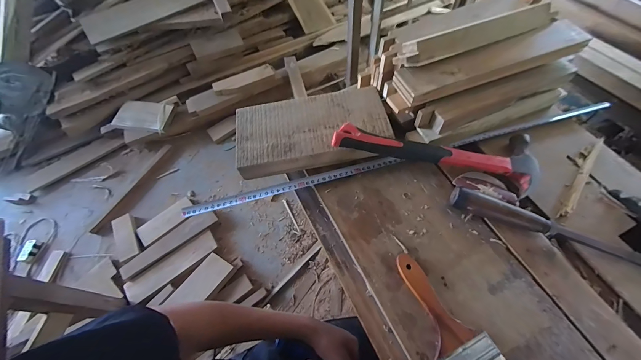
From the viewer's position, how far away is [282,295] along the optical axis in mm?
1210

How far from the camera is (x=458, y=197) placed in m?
0.41

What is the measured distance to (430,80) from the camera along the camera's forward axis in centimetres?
43.1

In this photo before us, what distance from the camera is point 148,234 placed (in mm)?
1380

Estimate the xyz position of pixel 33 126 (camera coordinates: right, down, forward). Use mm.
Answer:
(-1799, -333, 1744)

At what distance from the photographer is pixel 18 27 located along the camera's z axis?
5.478 feet

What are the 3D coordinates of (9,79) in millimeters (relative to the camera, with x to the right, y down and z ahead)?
(-1781, -578, 1595)

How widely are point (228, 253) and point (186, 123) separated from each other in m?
0.85

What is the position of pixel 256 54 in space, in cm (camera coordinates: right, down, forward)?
(-44.8, -87.9, 194.3)

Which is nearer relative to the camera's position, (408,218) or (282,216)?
(408,218)

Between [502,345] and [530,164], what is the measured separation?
10.83 inches

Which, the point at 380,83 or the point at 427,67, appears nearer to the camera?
the point at 427,67

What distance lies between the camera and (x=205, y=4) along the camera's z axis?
1.76 meters

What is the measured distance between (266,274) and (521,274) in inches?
42.17

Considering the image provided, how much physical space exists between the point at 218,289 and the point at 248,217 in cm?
36.6

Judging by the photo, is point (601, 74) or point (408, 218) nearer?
point (408, 218)

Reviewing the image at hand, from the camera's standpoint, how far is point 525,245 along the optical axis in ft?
1.33

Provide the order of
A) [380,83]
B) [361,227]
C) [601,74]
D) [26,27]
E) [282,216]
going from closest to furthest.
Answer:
1. [361,227]
2. [380,83]
3. [601,74]
4. [282,216]
5. [26,27]

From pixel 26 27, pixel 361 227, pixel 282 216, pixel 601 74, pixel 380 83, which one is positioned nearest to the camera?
pixel 361 227

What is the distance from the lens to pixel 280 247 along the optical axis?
4.359 feet

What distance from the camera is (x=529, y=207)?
16.96 inches

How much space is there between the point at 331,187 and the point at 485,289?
0.865 feet

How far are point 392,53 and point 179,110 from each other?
1538mm
